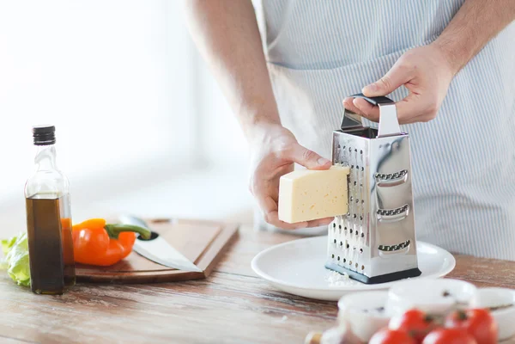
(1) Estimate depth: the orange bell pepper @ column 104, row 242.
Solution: 143.4cm
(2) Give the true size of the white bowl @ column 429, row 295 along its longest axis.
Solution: 9.3cm
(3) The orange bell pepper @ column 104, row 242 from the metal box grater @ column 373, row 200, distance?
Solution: 39.3cm
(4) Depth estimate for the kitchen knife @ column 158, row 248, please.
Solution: 150.7cm
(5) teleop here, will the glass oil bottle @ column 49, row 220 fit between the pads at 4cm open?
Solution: nope
